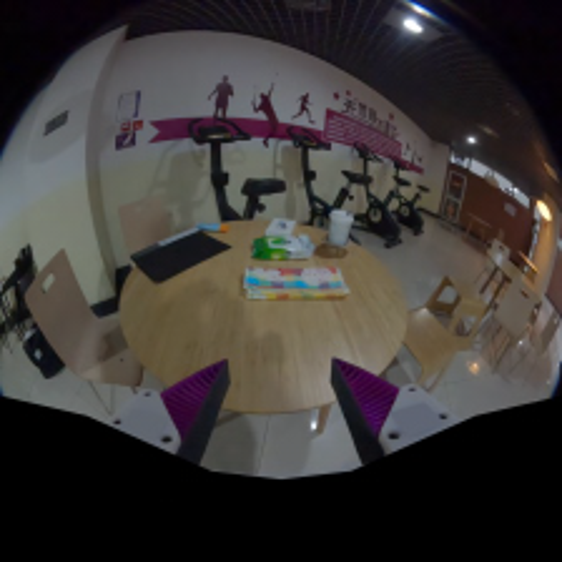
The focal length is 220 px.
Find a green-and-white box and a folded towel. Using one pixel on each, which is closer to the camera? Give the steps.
Green-and-white box: pixel (279, 244), depth ≈ 74.5 cm
Folded towel: pixel (294, 282), depth ≈ 60.7 cm
Depths: 60.7 < 74.5
Closer to the camera: folded towel
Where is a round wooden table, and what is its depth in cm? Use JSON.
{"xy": [252, 327], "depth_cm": 47.5}
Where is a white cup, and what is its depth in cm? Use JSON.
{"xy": [339, 229], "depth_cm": 76.4}
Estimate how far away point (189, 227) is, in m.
2.149
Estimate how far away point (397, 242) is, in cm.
314.8
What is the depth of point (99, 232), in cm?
124.3
